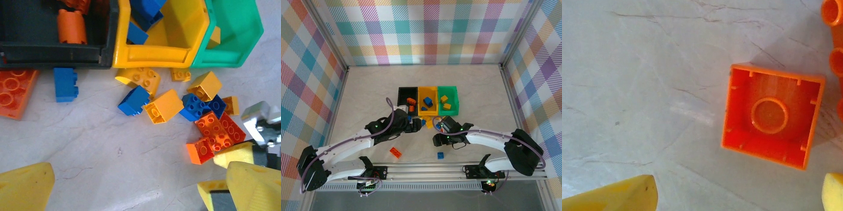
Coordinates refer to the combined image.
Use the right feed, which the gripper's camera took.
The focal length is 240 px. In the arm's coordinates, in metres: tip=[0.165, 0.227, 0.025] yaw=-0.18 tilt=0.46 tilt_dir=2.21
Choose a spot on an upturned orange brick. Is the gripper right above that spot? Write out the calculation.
Upturned orange brick: pixel (773, 116)
Spot straight below the gripper: (750, 170)
Offset right in the image ≈ 0.013 m
Offset up in the image ≈ 0.030 m
Image right, in the arm's axes = (cos(yaw), sin(yaw)) = (cos(-0.18), sin(-0.18)) = (0.984, -0.179)
Image up, in the arm's axes = (-sin(yaw), cos(yaw)) = (0.179, 0.984)
Move = offset right × image right + offset up × image up = 0.013 × (0.984, -0.179) + 0.030 × (0.179, 0.984) = (0.018, 0.027) m
New position = tip + move = (0.165, 0.227) + (0.018, 0.027) = (0.183, 0.254) m
Distance to move = √(0.018² + 0.027²) = 0.032 m
Lined up (within 0.02 m)? 0.032 ≥ 0.02, so no
